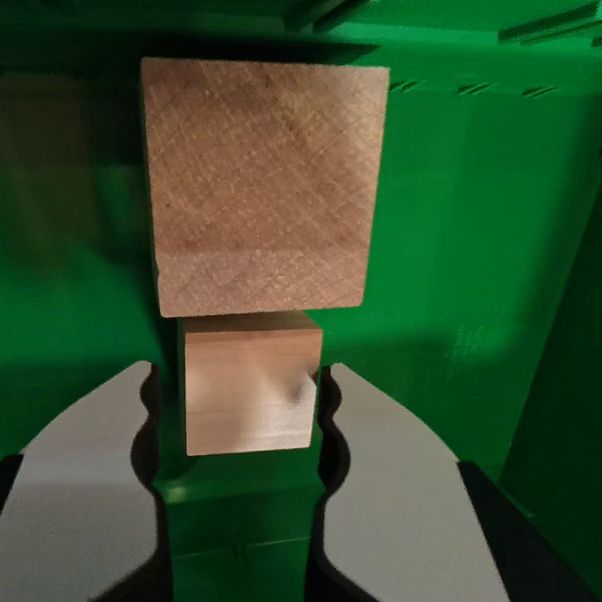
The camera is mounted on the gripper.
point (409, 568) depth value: 0.068 m.
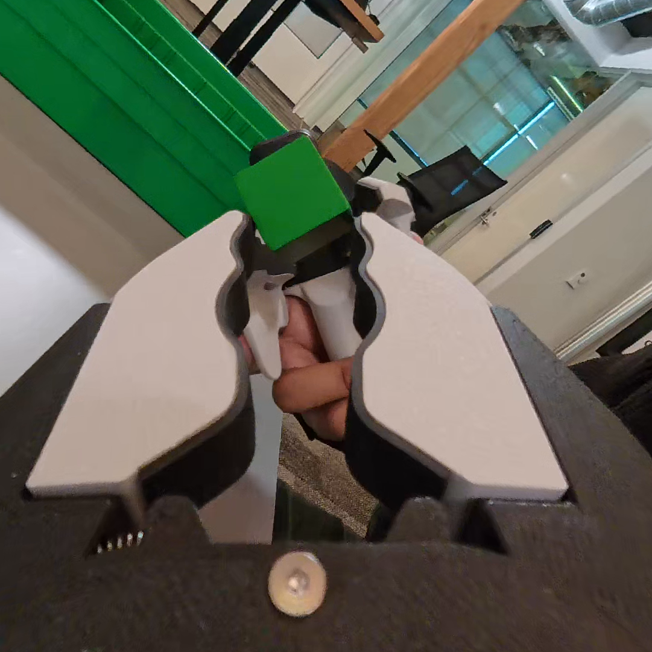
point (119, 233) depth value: 0.349 m.
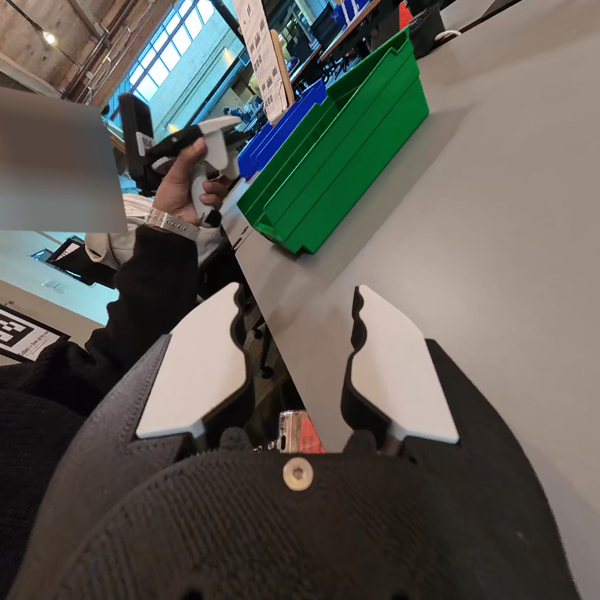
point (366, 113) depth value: 0.320 m.
